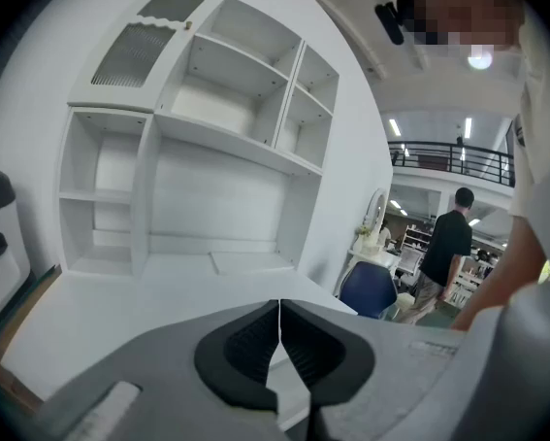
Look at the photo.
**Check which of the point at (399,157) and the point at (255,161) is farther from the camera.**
point at (399,157)

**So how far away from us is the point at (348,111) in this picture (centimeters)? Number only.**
105.7

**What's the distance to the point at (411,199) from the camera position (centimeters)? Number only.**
461.7

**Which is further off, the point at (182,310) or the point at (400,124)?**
point at (400,124)

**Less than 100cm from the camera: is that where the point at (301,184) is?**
Yes

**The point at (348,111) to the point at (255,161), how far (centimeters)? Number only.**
105.7

